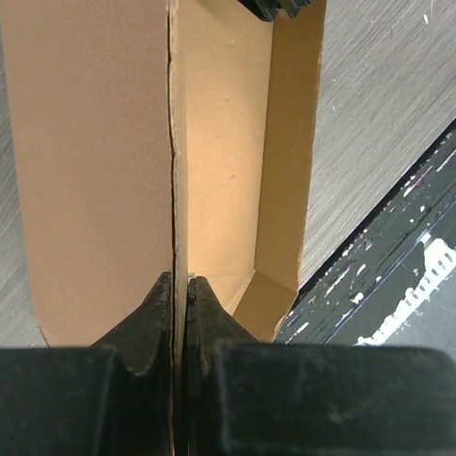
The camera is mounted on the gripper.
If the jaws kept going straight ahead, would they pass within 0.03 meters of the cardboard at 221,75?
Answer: no
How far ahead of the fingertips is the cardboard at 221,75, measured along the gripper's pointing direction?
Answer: Around 22.4 centimeters to go.
